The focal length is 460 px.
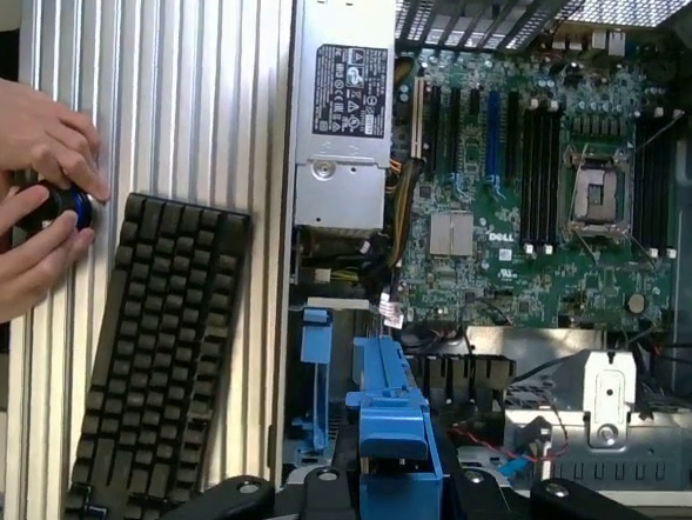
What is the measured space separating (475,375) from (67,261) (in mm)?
401

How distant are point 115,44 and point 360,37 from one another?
0.306 meters

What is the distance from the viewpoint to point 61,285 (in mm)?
482

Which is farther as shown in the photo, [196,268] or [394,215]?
[196,268]

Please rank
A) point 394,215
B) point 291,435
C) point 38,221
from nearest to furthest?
point 291,435 → point 394,215 → point 38,221

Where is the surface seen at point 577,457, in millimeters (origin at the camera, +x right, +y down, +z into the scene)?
(201, 171, 394)

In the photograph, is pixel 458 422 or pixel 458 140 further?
pixel 458 140

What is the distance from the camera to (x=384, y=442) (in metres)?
0.107

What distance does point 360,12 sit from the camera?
0.328 meters

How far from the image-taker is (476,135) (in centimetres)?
48.0

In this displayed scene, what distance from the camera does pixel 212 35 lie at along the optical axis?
0.488 m

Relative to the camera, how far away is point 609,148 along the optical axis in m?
0.487

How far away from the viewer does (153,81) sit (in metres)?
0.488

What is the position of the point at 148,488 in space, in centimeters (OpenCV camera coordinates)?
(-19.3, 22.4, 45.1)

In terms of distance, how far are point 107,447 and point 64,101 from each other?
13.97 inches

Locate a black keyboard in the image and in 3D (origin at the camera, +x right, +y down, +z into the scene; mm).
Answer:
(156,361), at (-184, 99, 450)

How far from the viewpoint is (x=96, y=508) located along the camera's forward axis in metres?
0.448

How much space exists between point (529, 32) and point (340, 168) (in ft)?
0.863
